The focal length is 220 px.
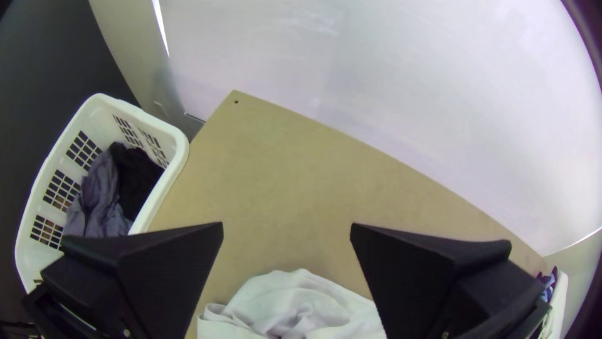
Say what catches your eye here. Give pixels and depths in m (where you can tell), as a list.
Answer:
- grey garment [98, 195]
- black garment [138, 178]: 0.479 m

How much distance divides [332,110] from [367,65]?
153 millimetres

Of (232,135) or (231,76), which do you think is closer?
(232,135)

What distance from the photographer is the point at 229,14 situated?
14.48 inches

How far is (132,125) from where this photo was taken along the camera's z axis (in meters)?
0.371

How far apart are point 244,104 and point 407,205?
13.00 inches

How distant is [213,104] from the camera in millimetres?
694

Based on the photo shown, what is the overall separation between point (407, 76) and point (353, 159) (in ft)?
0.645

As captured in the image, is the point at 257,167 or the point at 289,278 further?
the point at 257,167

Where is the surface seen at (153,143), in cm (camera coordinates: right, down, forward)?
(-27.6, -6.3, 38.9)

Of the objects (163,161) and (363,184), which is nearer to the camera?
(363,184)

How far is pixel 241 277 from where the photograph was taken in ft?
0.833

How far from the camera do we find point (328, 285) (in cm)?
24.8

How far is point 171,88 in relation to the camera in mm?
743

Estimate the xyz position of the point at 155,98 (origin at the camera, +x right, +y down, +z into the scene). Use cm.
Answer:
(-65.7, -37.5, 89.7)

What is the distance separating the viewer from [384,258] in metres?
0.073

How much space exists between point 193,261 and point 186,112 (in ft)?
2.985

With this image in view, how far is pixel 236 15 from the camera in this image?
1.200 ft
